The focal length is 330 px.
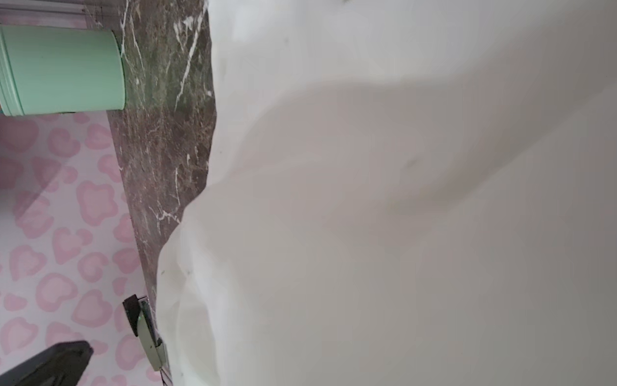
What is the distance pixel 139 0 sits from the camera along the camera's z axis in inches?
13.78

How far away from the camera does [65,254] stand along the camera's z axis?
0.602 m

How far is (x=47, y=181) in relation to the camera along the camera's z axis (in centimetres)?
59.7

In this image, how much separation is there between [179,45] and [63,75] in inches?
10.26

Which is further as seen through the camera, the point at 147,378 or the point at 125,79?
the point at 147,378

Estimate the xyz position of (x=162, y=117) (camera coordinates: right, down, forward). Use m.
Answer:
(-0.164, -0.078, 0.354)

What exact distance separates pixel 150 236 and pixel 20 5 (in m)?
0.496

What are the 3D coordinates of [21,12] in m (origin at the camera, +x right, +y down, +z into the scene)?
(-0.555, -0.327, 0.589)

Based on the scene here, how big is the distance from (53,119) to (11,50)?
0.928ft

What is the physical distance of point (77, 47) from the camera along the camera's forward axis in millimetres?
425

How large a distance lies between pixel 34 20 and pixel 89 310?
0.555 metres

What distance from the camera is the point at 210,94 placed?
25.2 cm

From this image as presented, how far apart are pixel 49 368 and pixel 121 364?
665mm

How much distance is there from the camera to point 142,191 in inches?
19.63

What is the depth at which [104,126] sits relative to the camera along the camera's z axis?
671 mm

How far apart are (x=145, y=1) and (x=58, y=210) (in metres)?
0.487

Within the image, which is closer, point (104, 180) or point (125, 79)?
point (125, 79)

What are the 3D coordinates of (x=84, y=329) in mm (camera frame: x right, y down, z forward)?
(-471, 267, 606)

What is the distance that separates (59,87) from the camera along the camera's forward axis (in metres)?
0.418

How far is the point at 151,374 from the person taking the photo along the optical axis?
26.61 inches
